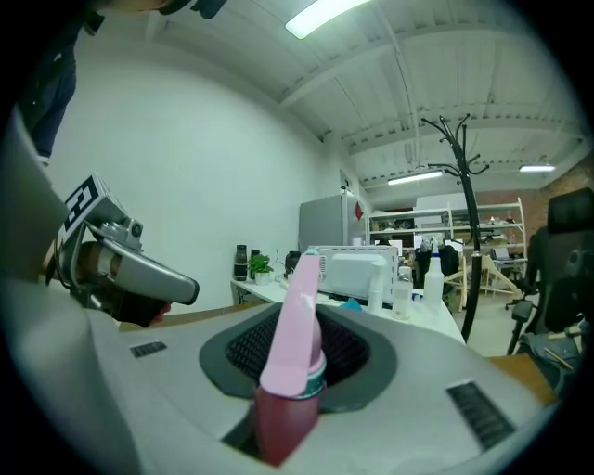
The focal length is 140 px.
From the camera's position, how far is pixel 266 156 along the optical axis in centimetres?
117.5

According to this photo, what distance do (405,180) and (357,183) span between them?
3.462 feet

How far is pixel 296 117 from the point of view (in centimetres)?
151.4

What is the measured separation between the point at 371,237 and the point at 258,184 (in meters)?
3.099

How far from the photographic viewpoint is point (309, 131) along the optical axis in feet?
5.611

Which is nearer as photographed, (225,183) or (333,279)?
(333,279)

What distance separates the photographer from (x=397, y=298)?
390 mm

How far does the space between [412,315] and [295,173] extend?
1.504 m

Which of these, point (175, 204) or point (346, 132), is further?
point (346, 132)

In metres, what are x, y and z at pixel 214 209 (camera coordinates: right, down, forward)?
(-0.562, -0.173, 0.849)

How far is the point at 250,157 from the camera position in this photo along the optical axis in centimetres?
104.9

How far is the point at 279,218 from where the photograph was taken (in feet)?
4.162

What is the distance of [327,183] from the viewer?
1807 millimetres

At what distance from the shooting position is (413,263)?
1.890 m

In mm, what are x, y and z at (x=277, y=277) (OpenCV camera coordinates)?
(-150, 312, 985)

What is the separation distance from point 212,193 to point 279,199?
60.4 cm

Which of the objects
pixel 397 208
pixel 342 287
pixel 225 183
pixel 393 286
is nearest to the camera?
pixel 393 286
